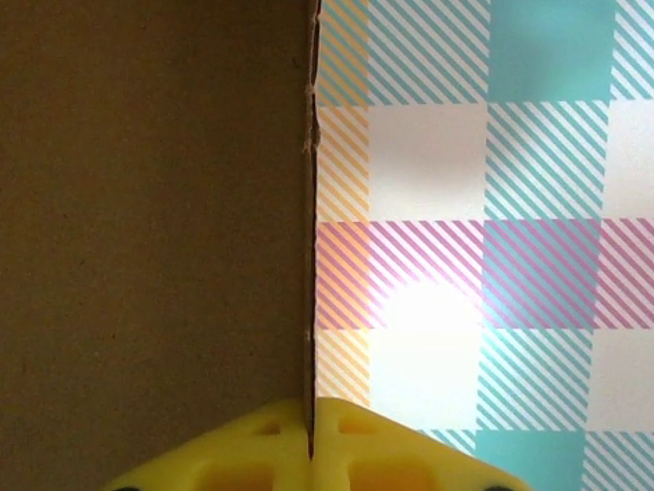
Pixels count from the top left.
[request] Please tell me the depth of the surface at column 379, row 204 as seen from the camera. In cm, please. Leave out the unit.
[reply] 42.0
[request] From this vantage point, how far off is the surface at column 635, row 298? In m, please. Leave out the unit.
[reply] 0.433
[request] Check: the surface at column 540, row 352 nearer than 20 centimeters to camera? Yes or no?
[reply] No
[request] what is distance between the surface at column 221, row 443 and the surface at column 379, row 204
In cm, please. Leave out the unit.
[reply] 35.3
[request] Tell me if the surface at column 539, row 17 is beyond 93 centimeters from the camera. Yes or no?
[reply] No
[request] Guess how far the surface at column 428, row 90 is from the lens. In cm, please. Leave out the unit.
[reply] 40.1
